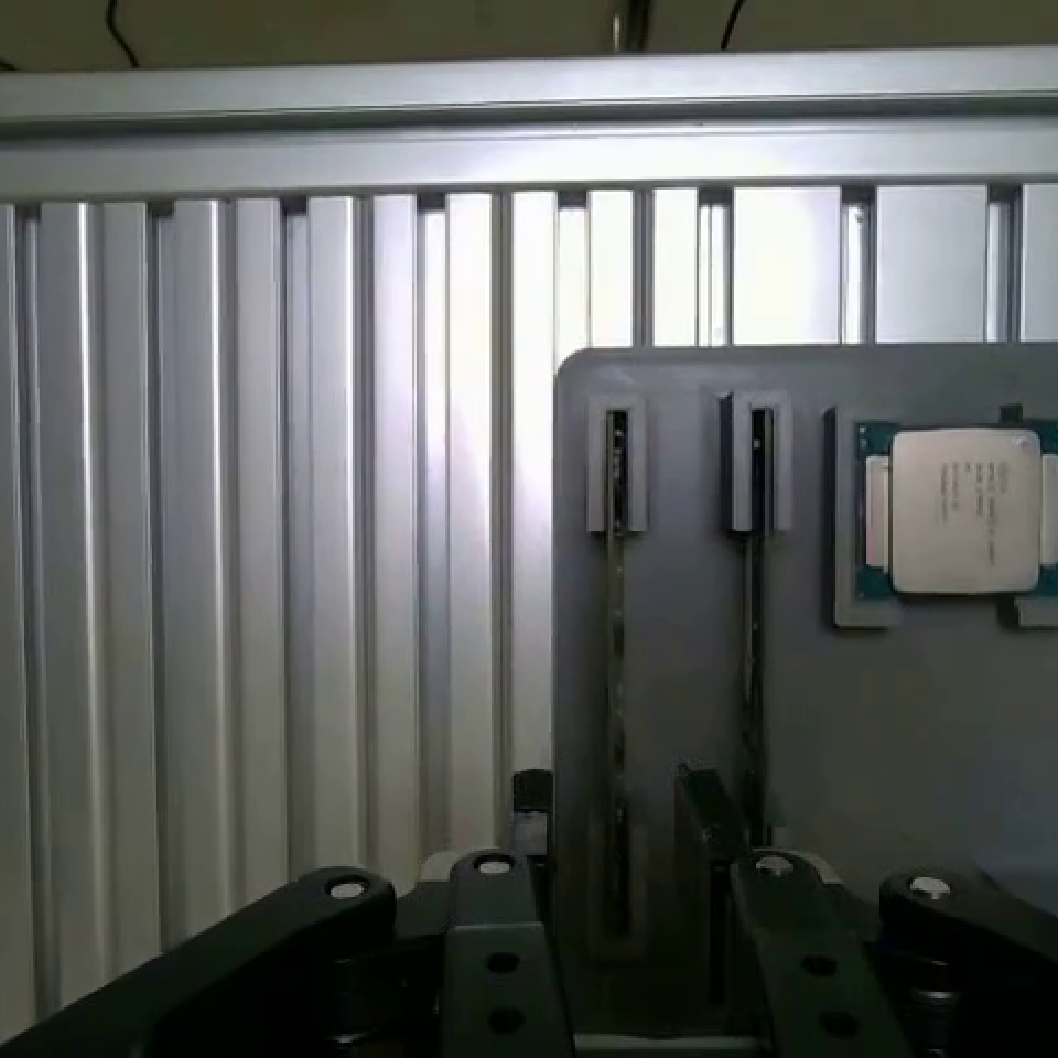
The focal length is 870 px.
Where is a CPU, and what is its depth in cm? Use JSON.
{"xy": [966, 510], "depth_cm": 21.9}
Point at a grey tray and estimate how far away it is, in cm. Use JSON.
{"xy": [942, 748], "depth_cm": 23.6}
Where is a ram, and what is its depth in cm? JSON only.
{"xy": [618, 638], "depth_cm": 23.3}
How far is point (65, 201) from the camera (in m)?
0.254
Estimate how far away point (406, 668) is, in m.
0.252
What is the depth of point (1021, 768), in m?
0.235
